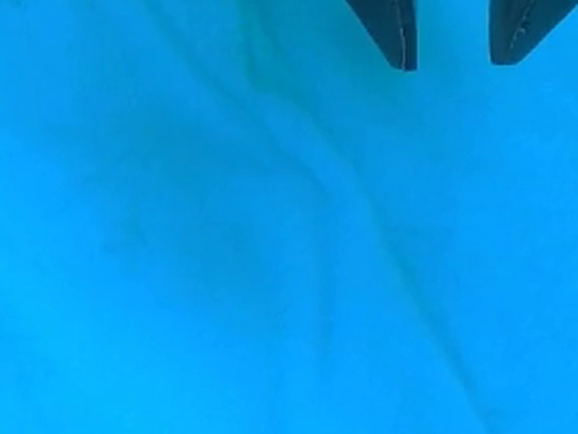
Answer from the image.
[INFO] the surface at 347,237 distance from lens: 0.172 m.
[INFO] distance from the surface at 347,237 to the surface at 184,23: 0.060 m.
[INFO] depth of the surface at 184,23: 0.182 m.
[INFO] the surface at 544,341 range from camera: 0.165 m.
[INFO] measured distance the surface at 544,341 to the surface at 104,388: 0.088 m.
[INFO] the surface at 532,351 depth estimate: 0.164 m.
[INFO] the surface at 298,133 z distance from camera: 0.177 m.
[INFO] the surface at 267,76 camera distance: 0.180 m.
